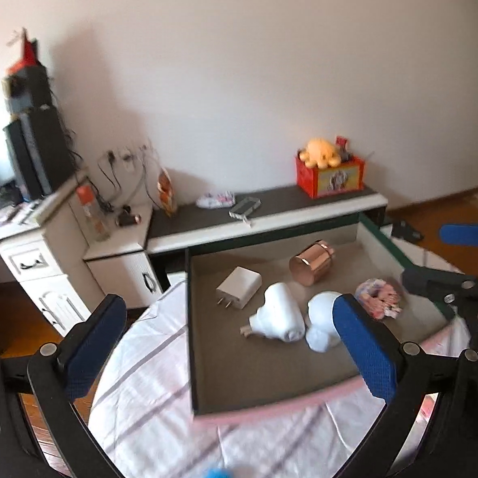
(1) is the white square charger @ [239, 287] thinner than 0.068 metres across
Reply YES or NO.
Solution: YES
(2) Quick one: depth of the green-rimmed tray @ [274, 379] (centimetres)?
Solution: 21.7 centimetres
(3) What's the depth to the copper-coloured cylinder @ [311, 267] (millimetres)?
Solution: 293 millimetres
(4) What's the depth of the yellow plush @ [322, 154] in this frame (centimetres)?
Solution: 108.4 centimetres
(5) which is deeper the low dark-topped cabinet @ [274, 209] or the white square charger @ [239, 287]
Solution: the low dark-topped cabinet
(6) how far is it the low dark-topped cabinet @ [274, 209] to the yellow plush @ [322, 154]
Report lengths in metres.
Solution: 0.352 metres
